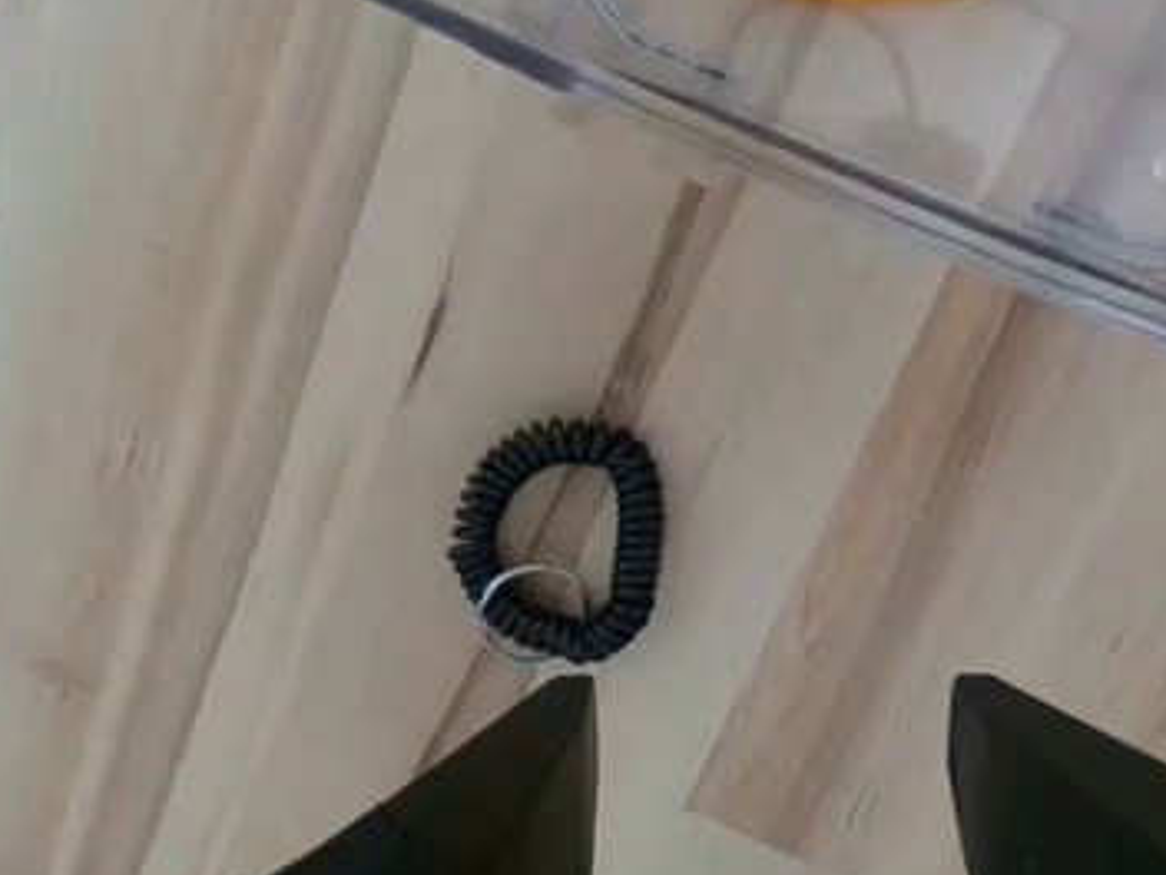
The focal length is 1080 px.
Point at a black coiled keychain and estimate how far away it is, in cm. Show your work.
Pixel: (558, 445)
Edges: (455, 543), (660, 543)
Size in the image = 660 - 455 = 205 px
Physical size ~ 4.4 cm
Depth = focal length * physical size / size in the image = 1080 * 4.4 / 205 = 23.2 cm
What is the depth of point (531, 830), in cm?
7.6
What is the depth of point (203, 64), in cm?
21.7
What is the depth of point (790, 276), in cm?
21.4
